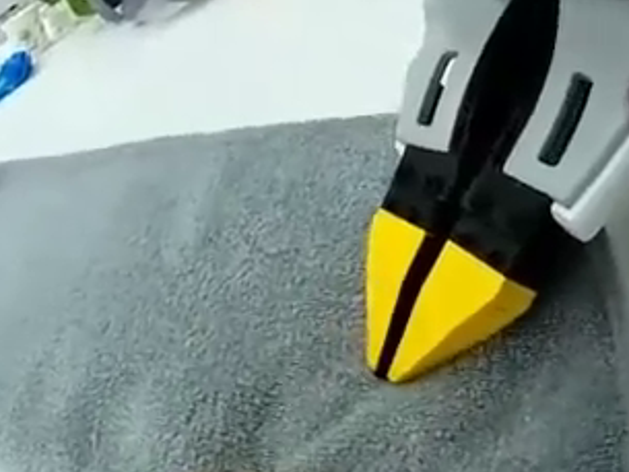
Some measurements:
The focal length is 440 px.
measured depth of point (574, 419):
0.106 m
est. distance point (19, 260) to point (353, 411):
0.189 m
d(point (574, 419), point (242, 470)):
0.102 m
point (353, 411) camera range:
0.121 m
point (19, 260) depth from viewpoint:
0.195 m
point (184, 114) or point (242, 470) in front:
point (242, 470)
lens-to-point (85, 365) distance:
0.144 m
